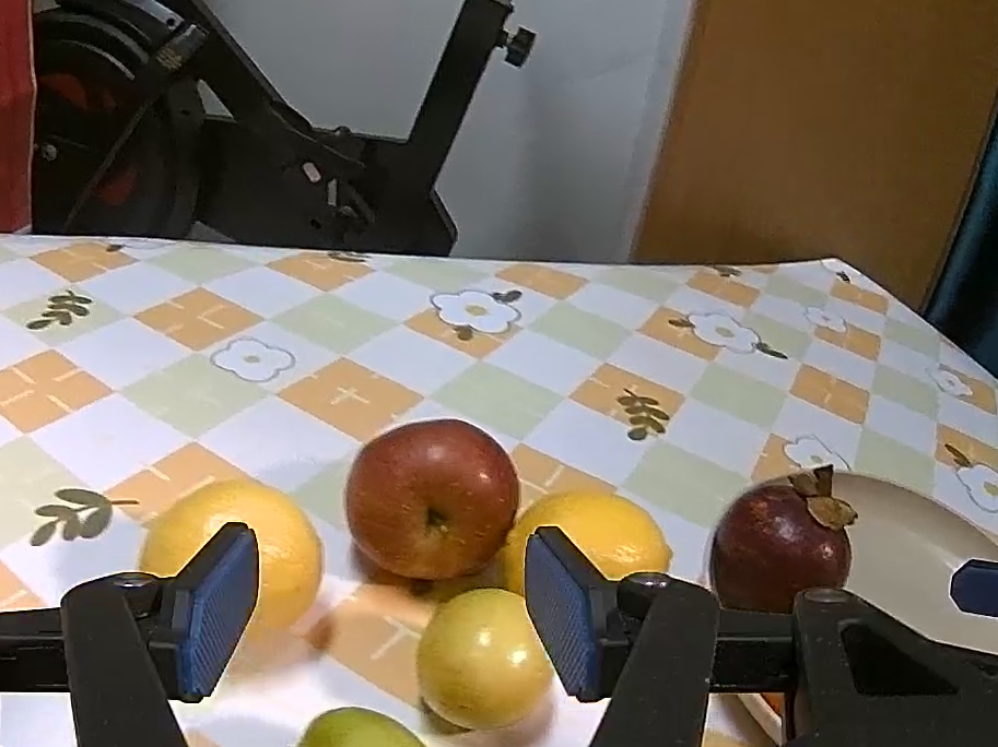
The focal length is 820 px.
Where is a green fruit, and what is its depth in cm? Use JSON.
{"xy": [351, 737], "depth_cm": 19.0}
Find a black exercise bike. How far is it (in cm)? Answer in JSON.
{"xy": [132, 155], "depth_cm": 112.2}
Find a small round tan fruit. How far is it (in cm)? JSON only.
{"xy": [485, 668], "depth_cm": 21.7}
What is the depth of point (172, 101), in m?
1.076
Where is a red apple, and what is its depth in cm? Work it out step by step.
Pixel: (431, 500)
Edge pixels: (345, 499), (518, 499)
Size in the image = 518 - 345 = 173 px
Real size ≈ 5.9 cm
Distance from the camera = focal length × real size / size in the image = 820 × 5.9 / 173 = 28.0 cm
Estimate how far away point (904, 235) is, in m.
0.645
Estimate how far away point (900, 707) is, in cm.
6.4
